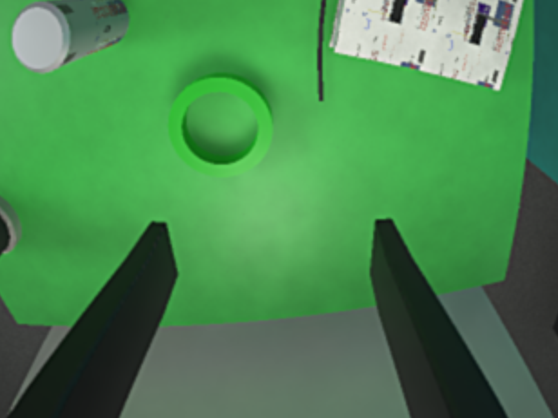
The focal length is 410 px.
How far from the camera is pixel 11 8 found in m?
0.334

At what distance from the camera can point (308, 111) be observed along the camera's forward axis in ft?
1.317

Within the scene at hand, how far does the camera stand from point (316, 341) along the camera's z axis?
61.5 centimetres

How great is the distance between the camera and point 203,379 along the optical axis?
575mm

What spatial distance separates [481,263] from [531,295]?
58.35 inches

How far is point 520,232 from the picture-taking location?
4.719 feet

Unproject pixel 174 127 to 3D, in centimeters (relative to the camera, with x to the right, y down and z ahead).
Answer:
(-10.3, -7.9, 38.4)

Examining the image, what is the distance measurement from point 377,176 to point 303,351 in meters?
0.310

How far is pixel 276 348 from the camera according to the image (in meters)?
0.614

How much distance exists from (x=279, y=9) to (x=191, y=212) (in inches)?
9.61

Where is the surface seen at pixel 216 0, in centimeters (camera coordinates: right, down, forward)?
(-6.0, -19.4, 34.4)

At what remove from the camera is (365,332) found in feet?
2.014

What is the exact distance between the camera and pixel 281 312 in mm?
544
